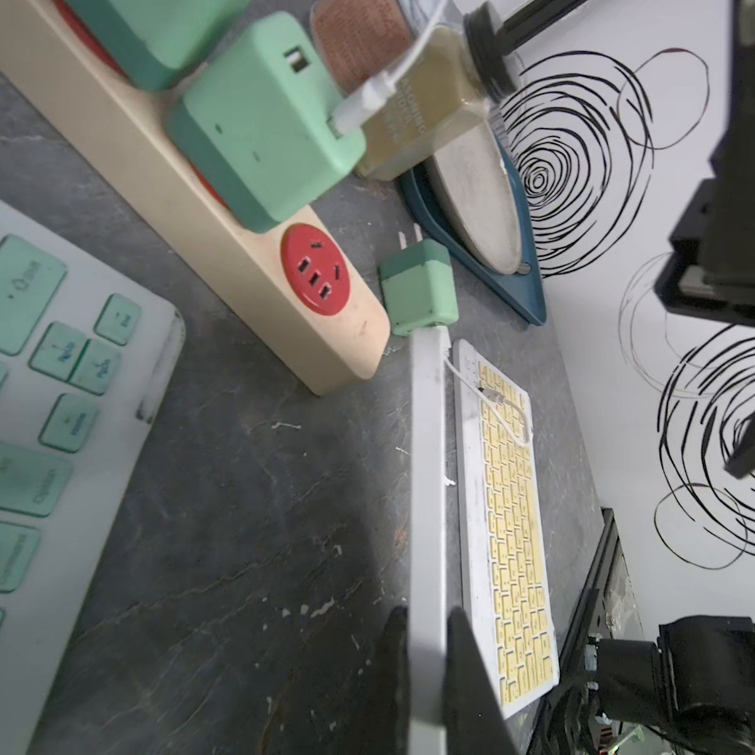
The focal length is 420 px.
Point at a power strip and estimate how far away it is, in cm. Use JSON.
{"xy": [107, 116], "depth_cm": 12.7}
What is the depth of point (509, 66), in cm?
22.7
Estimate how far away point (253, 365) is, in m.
0.174
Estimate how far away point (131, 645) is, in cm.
11.9
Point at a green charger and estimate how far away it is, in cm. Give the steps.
Pixel: (246, 124)
Edge pixels: (200, 174), (330, 77)
Apparent size = √((330 − 200)² + (174 − 77)²) = 162 px
Real size ≈ 5.0 cm
Distance = focal length × real size / apparent size = 420 × 5.0 / 162 = 13.0 cm
